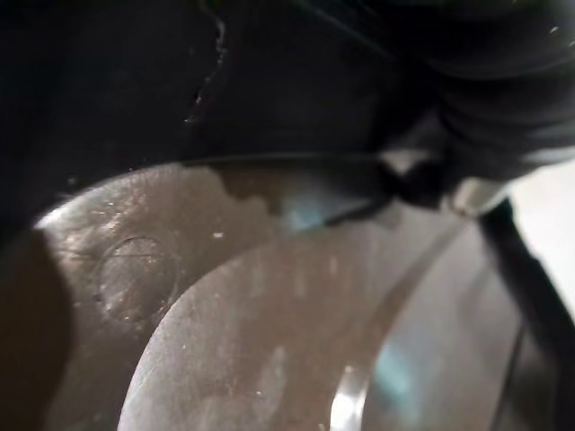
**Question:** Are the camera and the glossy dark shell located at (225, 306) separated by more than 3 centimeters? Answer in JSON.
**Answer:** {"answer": true}

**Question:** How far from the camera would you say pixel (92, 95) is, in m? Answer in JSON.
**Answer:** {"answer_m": 0.057}

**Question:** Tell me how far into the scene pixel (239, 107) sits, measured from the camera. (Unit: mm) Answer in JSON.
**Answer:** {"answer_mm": 71}

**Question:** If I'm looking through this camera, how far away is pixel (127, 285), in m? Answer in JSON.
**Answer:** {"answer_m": 0.068}

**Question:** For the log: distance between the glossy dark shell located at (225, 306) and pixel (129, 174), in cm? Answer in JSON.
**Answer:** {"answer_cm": 4.5}

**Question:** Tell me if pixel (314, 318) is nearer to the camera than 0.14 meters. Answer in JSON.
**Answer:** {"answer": true}

